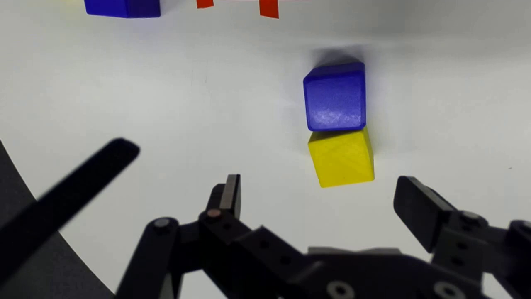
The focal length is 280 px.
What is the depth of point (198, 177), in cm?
38.4
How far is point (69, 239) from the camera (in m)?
0.554
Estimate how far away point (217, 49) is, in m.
0.303
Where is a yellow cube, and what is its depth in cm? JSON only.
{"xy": [340, 148], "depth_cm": 25.0}
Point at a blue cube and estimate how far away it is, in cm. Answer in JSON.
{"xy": [334, 82], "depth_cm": 22.7}
